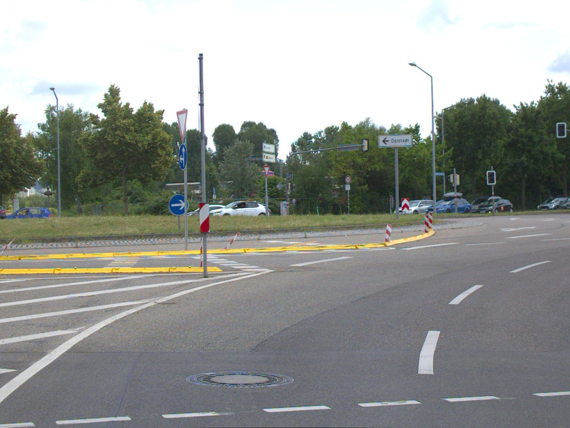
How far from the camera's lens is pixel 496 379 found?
32.8ft

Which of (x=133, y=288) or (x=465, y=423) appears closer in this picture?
(x=465, y=423)

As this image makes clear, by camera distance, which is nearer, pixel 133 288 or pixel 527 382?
pixel 527 382

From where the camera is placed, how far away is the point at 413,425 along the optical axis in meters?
8.00

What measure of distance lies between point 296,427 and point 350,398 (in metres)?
1.14

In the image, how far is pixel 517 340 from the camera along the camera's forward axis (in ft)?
40.7

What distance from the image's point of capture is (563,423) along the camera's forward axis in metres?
8.10

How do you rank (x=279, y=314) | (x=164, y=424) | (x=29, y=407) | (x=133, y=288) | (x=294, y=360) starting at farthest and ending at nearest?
(x=133, y=288) → (x=279, y=314) → (x=294, y=360) → (x=29, y=407) → (x=164, y=424)

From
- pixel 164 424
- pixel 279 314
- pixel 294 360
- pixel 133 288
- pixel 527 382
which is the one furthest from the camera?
pixel 133 288

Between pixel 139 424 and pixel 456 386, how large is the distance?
2902 millimetres

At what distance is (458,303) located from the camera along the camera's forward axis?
1615 cm

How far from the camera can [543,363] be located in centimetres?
1083

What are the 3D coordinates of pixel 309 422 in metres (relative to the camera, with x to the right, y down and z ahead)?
(0.16, 1.35, 7.99)

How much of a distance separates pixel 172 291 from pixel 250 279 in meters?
2.45

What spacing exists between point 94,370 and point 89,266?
1300cm

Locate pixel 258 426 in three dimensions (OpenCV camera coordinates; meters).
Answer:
(-0.17, 1.36, 7.91)

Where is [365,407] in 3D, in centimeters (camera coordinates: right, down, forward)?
(56, 134, 858)

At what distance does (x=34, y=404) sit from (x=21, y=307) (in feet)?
23.2

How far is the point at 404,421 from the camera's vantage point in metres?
8.12

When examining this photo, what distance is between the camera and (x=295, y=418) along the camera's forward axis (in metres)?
8.10

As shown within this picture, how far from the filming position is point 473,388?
9557 millimetres

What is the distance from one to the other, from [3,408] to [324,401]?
2.26 metres

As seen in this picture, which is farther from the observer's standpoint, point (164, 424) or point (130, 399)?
point (130, 399)
